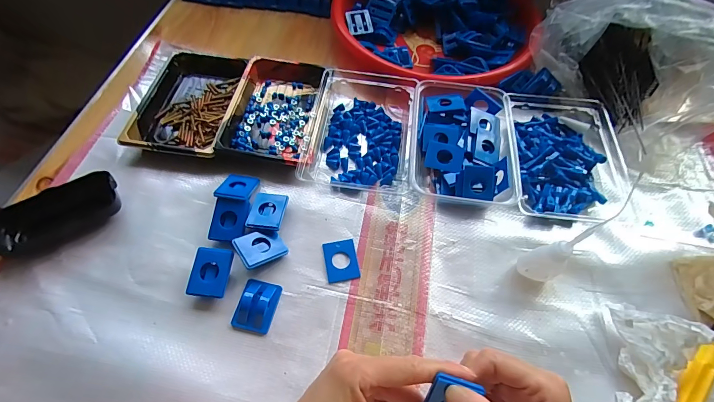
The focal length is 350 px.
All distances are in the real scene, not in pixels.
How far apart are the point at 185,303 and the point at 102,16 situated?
3.895ft

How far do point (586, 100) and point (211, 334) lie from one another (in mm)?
495

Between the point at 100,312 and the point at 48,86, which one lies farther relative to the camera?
the point at 48,86

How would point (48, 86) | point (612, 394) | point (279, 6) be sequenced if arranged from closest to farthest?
point (612, 394), point (279, 6), point (48, 86)

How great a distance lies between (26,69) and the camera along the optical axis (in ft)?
2.861

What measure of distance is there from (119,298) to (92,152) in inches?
7.54

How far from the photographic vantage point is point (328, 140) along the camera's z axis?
0.424m

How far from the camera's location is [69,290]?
324 mm

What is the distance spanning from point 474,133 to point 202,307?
1.105 feet

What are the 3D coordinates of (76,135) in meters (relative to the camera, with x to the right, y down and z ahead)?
(-0.335, -0.078, 0.419)

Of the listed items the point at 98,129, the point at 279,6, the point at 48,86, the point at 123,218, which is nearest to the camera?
the point at 123,218

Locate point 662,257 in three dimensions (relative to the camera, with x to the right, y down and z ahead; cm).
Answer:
(31.0, 5.8, 35.6)

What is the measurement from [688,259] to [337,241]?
13.88 inches

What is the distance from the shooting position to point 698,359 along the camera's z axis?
0.996 ft

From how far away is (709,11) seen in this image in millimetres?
400

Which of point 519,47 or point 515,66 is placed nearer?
point 515,66

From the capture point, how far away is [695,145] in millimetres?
442

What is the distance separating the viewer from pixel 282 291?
33.4 cm

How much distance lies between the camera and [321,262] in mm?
350

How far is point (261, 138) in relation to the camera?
1.390ft

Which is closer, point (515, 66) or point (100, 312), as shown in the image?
point (100, 312)

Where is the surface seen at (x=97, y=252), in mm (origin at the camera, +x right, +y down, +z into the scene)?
(-256, 51, 347)

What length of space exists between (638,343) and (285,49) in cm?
53.6
